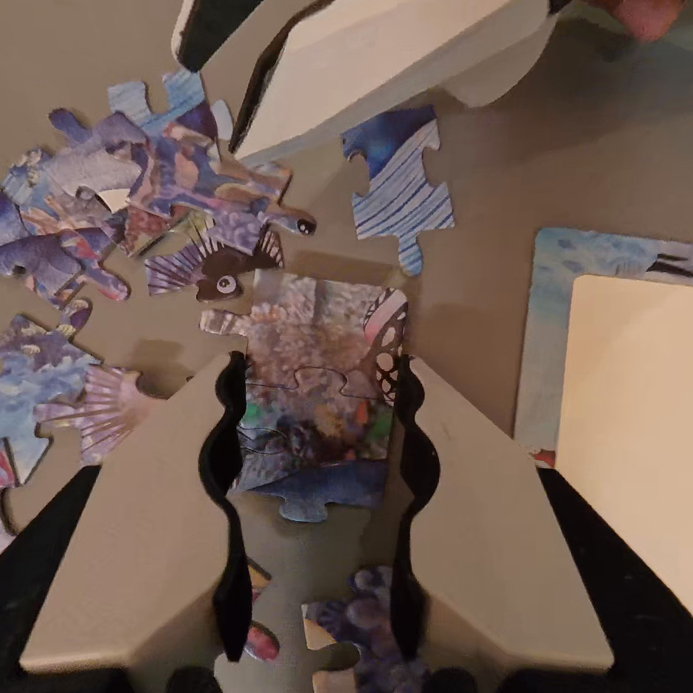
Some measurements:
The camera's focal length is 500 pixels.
Input: I need to know which of point (82, 202) and point (385, 57) is farther from the camera.
Output: Point (82, 202)
Input: Which one is farther, camera-wise: point (691, 343) or point (148, 456)?
Output: Point (691, 343)
Input: For point (598, 168) and point (675, 415), whose distance to the camera is larger?
Output: Point (598, 168)
Input: Estimate the camera's range to point (518, 397).
Output: 6.5 inches
